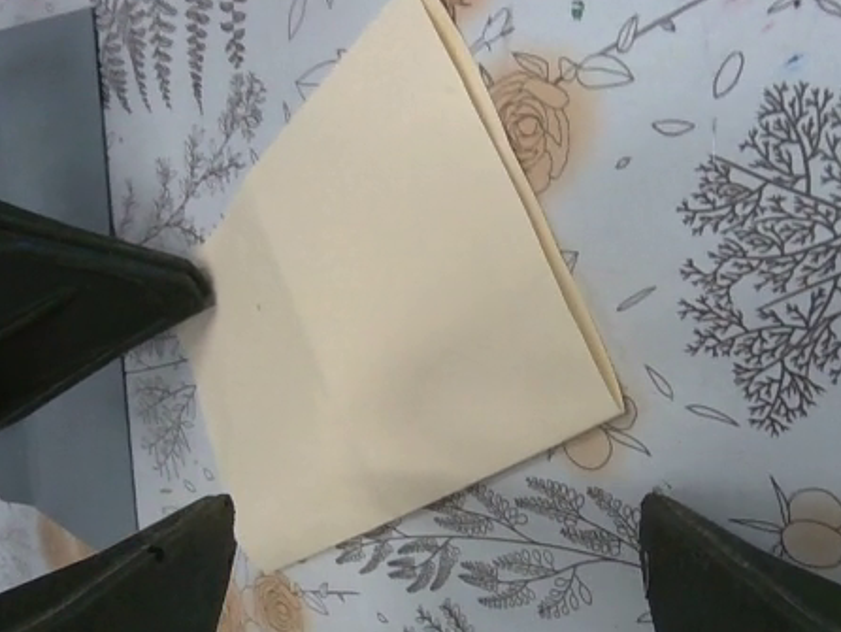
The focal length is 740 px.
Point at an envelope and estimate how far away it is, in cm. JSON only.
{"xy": [396, 344], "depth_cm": 18.9}
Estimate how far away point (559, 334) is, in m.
0.16
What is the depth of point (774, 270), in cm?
12.8
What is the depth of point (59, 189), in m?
0.29
